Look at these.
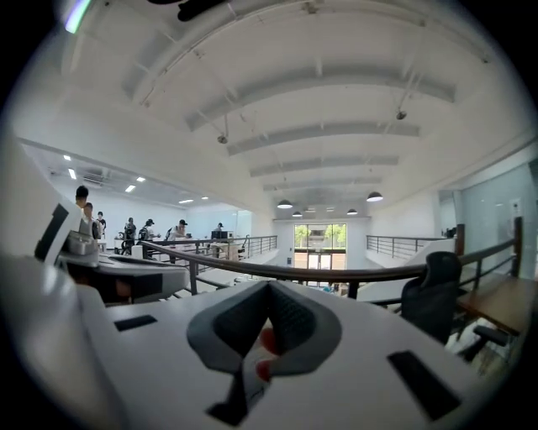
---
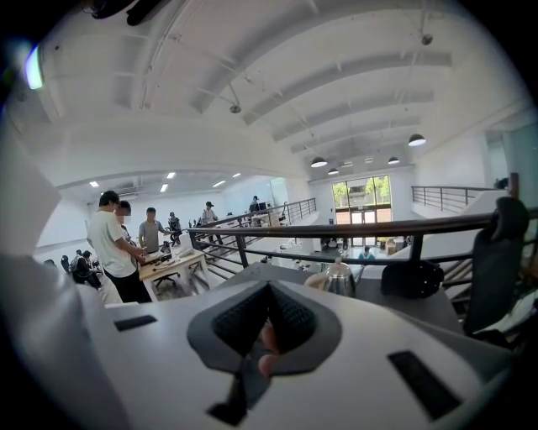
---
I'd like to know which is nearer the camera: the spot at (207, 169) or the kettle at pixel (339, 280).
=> The kettle at pixel (339, 280), I think.
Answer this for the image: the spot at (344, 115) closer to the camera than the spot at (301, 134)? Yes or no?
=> Yes.
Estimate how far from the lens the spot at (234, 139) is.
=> The spot at (234, 139) sits about 3.00 metres away.
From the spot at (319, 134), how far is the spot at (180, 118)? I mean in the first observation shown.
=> ~3.18 metres
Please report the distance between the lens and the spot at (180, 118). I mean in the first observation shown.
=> Maybe 1.94 metres.
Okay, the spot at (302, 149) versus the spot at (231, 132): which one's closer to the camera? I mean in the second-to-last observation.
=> The spot at (231, 132) is nearer.
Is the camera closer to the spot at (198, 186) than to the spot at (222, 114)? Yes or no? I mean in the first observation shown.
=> No.
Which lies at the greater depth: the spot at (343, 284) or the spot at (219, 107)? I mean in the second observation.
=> It's the spot at (219, 107).
